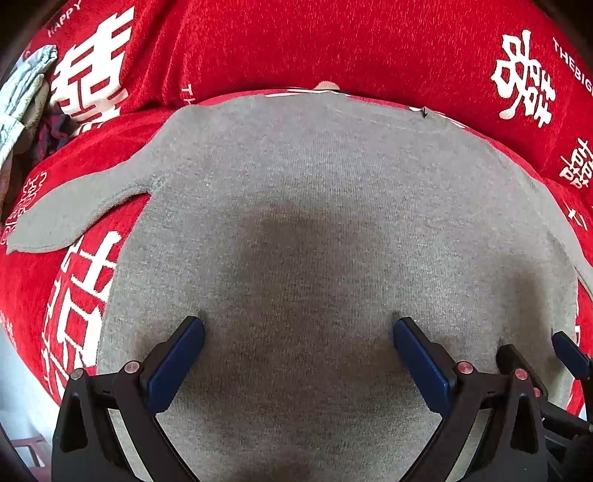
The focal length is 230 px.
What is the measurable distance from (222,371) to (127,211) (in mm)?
156

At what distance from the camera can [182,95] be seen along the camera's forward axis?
0.307 m

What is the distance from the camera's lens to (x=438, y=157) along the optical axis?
0.598 feet

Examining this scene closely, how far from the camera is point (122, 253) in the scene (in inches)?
4.83

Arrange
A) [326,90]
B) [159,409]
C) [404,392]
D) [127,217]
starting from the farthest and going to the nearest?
[326,90] → [127,217] → [404,392] → [159,409]

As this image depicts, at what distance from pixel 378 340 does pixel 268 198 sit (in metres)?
0.109

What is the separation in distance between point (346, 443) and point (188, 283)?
0.118 meters

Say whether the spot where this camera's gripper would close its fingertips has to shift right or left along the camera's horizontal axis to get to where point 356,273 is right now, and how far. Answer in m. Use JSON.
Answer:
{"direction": "right", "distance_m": 0.032}

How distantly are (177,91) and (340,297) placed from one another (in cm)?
43.9

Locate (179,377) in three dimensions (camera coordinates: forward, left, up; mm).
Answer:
(76, 50, -52)

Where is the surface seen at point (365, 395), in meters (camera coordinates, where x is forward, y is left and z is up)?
(0.091, -0.032, -0.068)

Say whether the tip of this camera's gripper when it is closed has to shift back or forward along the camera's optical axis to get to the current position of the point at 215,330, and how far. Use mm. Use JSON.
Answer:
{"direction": "back", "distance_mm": 25}

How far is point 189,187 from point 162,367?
5.07 inches

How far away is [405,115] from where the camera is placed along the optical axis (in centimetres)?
23.3

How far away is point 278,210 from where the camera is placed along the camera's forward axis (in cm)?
14.3

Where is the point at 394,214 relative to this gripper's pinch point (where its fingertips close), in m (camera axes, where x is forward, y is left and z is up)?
(0.012, -0.064, 0.060)

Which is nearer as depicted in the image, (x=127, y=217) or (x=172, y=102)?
(x=127, y=217)

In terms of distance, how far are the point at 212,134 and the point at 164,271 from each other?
14.8 centimetres

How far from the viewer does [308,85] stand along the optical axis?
0.284 meters

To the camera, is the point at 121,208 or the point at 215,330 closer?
the point at 215,330

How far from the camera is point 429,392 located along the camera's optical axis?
2.57 inches

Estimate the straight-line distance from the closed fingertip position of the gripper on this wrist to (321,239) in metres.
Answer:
0.044

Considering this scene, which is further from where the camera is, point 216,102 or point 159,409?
point 216,102

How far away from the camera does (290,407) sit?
0.292ft

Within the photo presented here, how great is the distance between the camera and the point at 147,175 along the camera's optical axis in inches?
6.29

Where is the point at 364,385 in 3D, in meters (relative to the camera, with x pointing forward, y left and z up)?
(0.093, -0.032, -0.064)

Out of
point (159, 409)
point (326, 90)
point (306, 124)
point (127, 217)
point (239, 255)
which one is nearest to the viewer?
point (159, 409)
